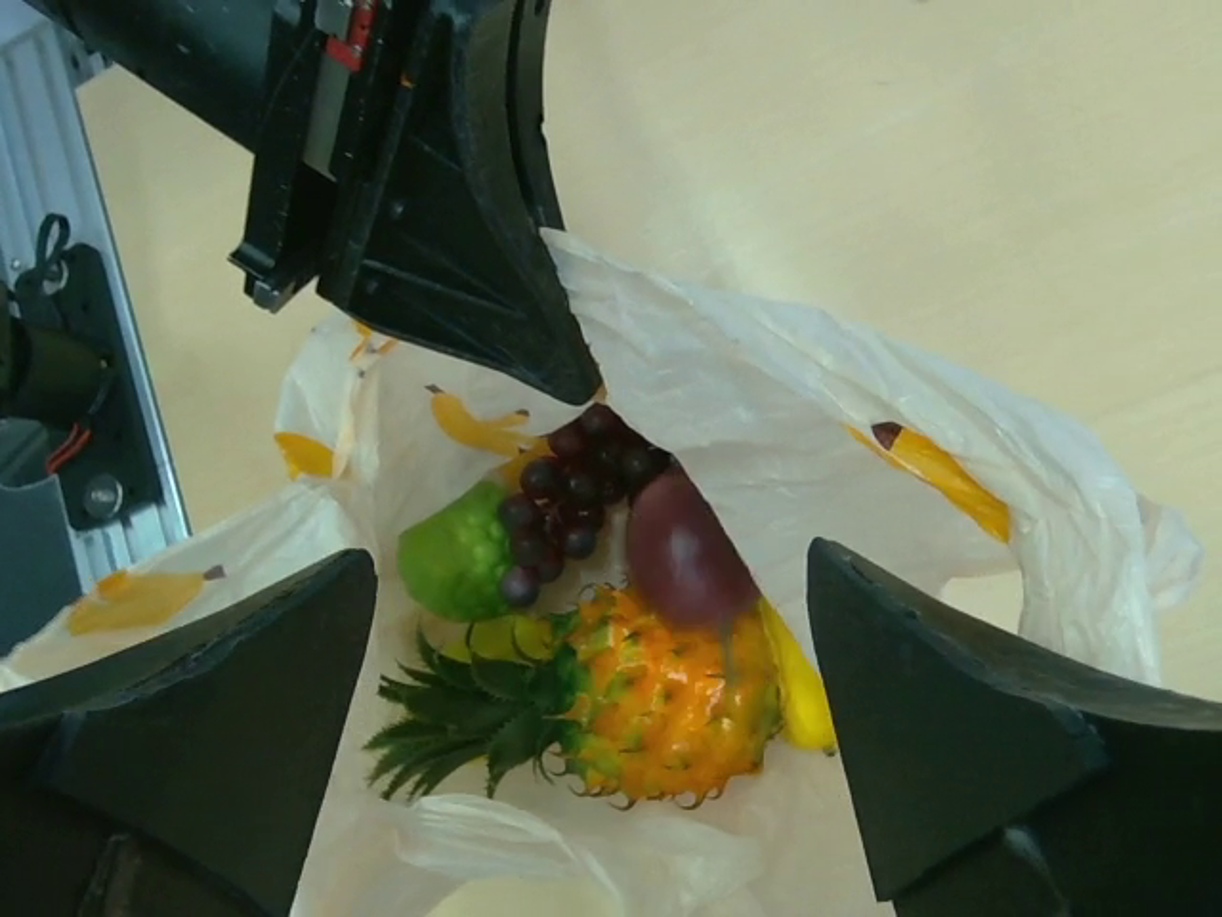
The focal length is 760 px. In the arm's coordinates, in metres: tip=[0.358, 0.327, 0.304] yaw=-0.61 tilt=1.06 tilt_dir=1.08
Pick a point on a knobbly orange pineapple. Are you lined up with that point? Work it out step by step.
Knobbly orange pineapple: at (669, 700)
Going straight down, the gripper lands at: (688, 579)
Error right in the image ≈ -0.010 m
Error up in the image ≈ -0.050 m
Image right, in the arm's axes = (cos(yaw), sin(yaw)) = (cos(-0.61), sin(-0.61)) = (0.820, -0.573)
Image up, in the arm's axes = (-sin(yaw), cos(yaw)) = (0.573, 0.820)
Move = error right · image right + error up · image up = -0.010 · (0.820, -0.573) + (-0.050) · (0.573, 0.820) = (-0.037, -0.035) m
Goal = tip + move = (0.358, 0.327) + (-0.037, -0.035) = (0.321, 0.292) m
Length of the move = √((-0.037)² + (-0.035)²) = 0.051 m
Lined up (within 0.02 m)? 0.051 ≥ 0.02, so no
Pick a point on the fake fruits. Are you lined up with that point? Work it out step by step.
Fake fruits: at (611, 612)
Going straight down, the gripper lands at: (688, 579)
Error right in the image ≈ -0.035 m
Error up in the image ≈ -0.014 m
Image right, in the arm's axes = (cos(yaw), sin(yaw)) = (cos(-0.61), sin(-0.61)) = (0.820, -0.573)
Image up, in the arm's axes = (-sin(yaw), cos(yaw)) = (0.573, 0.820)
Move = error right · image right + error up · image up = -0.035 · (0.820, -0.573) + (-0.014) · (0.573, 0.820) = (-0.037, 0.009) m
Goal = tip + move = (0.358, 0.327) + (-0.037, 0.009) = (0.321, 0.336) m
Length of the move = √((-0.037)² + 0.009²) = 0.038 m
Lined up (within 0.02 m)? 0.038 ≥ 0.02, so no
